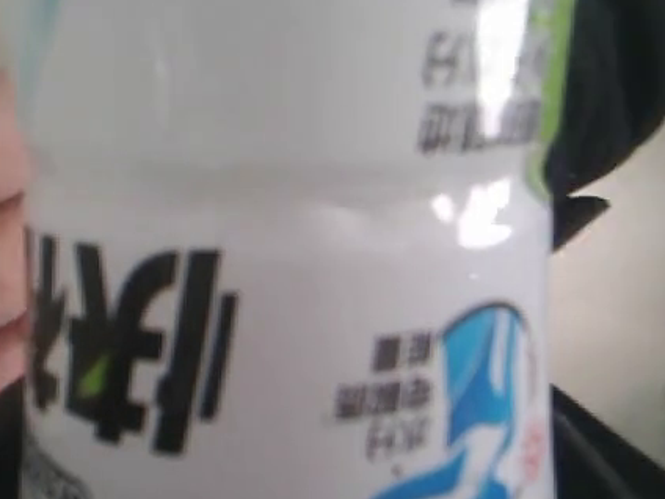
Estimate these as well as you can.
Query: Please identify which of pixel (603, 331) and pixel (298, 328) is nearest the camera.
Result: pixel (298, 328)
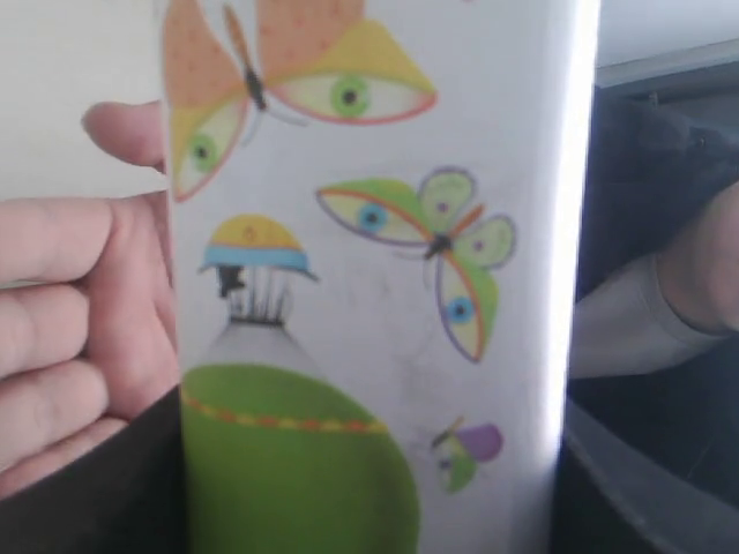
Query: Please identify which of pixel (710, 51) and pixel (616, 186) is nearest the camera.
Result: pixel (616, 186)
